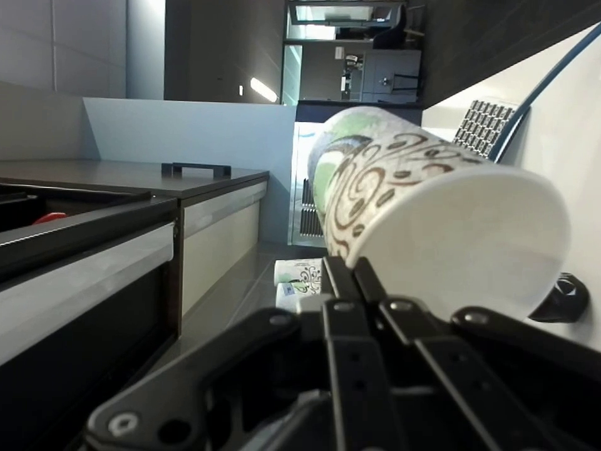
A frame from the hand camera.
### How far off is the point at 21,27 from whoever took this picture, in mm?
2289 mm

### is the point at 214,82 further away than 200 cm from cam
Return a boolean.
true

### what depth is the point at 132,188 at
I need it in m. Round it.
1.04 m

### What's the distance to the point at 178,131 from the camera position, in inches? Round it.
90 in

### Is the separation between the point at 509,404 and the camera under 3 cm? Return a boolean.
false

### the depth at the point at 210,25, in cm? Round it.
424 cm

